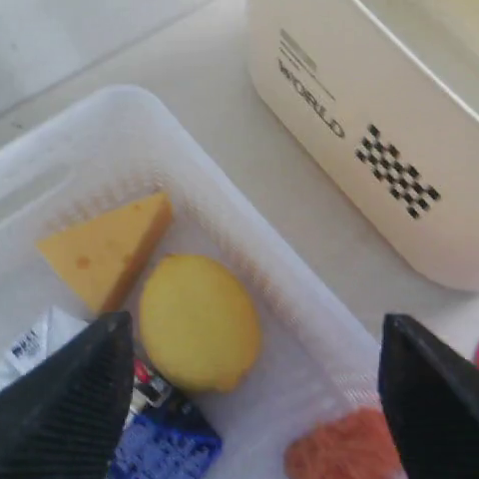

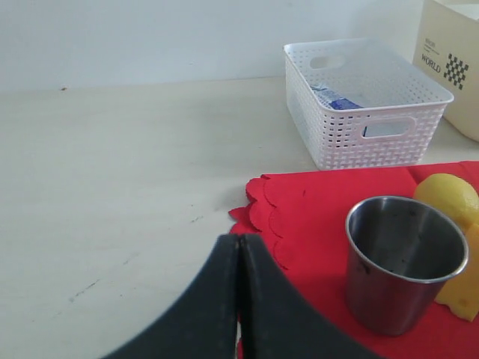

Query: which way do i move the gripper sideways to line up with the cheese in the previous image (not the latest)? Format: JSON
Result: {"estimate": "left"}
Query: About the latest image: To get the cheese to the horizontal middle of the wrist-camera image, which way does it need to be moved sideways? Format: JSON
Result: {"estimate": "left"}
